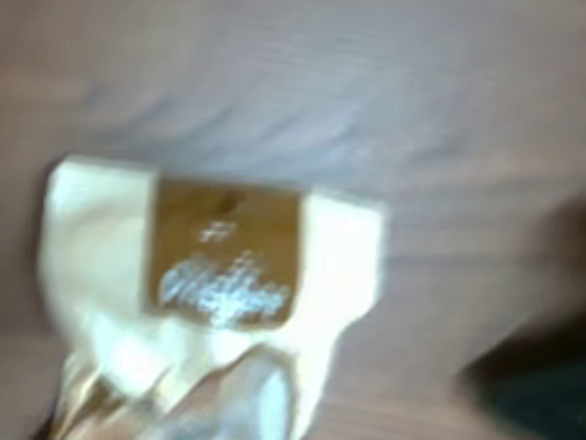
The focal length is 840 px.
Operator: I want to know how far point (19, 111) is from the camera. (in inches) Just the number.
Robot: 14.8
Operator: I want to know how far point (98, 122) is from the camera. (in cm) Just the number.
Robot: 38.6
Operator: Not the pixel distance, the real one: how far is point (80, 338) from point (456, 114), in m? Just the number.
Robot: 0.213
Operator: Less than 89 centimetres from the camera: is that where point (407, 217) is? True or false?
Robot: True
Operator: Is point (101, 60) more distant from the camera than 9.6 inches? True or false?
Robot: True
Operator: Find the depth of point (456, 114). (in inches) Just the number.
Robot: 16.8
